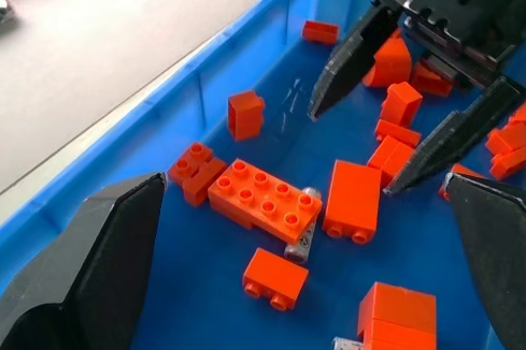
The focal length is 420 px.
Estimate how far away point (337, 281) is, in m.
0.219
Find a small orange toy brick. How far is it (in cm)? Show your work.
Location: (275, 278)
Edge pixels: (246, 268), (299, 292)
Size in the image = sqrt((299 - 246)^2 + (292 - 268)^2) = 58 px
True size ≈ 2.8 cm
Depth = focal length * true size / size in the image = 420 * 2.8 / 58 = 20.3 cm
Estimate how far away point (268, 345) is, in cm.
19.8
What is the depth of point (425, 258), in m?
0.231
